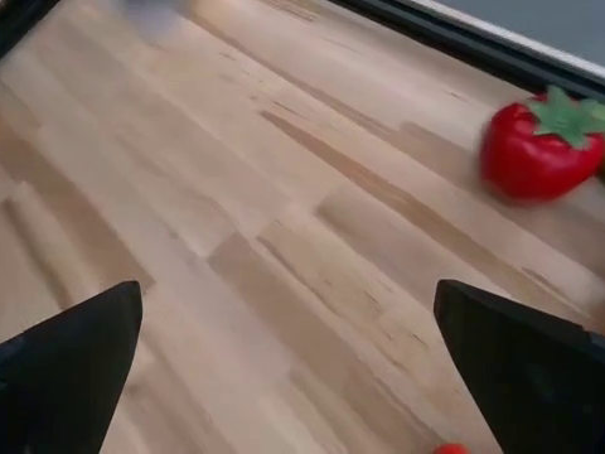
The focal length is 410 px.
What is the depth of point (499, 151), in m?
0.26
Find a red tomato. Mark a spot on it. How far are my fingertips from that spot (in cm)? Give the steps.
Where the fingertips would meet: pixel (297, 297), depth ≈ 10.9 cm
Red tomato: pixel (542, 155), depth ≈ 24.4 cm
Ahead = object depth - fingertip depth = 24.4 - 10.9 = 13.5 cm
Right of the fingertips ≈ 16.0 cm
Down from the fingertips ≈ -6.2 cm
Total distance = sqrt(ahead^2 + right^2 + down^2) = sqrt(13.5^2 + 16.0^2 + (-6.2)^2) = 21.8 cm
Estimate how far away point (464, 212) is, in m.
0.30
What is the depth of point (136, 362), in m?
0.34
